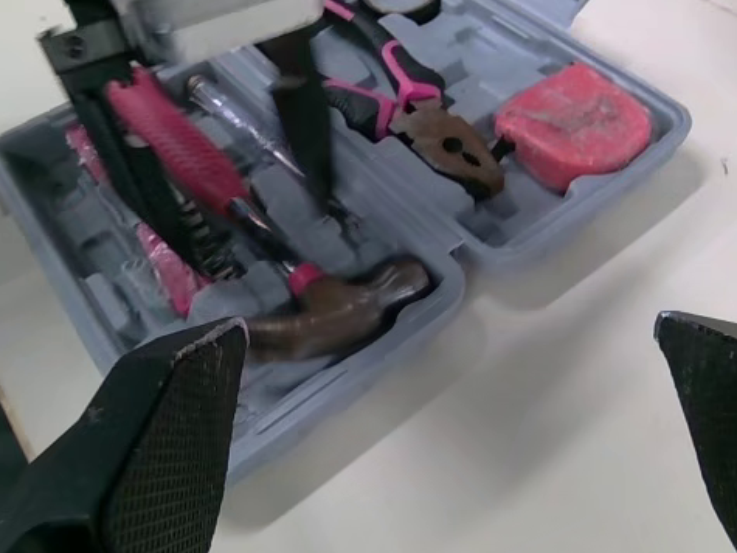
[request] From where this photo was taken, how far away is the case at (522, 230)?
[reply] About 9.3 inches.
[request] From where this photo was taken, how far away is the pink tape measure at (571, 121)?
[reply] About 9.9 inches.
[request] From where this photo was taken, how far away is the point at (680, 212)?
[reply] About 9.6 inches.
